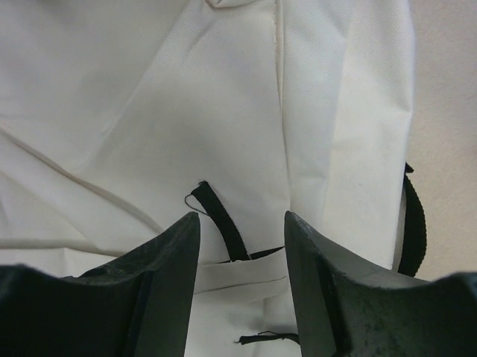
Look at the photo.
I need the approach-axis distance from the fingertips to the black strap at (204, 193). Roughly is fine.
3 cm
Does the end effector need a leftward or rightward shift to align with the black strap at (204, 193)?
Left
